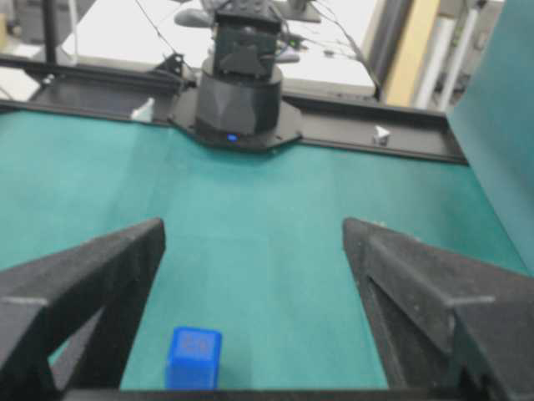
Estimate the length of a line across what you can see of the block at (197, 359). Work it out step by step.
True size: about 3.8 cm
Endpoints: (168, 357), (218, 361)
Size in pixels = sqrt((218 - 168)^2 + (361 - 357)^2) = 50 px
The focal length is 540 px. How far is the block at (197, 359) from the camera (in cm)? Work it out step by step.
Distance = focal length * true size / size in pixels = 540 * 3.8 / 50 = 41.0 cm
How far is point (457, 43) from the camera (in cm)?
178.0
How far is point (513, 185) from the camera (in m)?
0.677
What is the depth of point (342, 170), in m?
0.742
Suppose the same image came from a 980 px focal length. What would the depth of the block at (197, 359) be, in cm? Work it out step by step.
Distance = focal length * true size / size in pixels = 980 * 3.8 / 50 = 74.5 cm
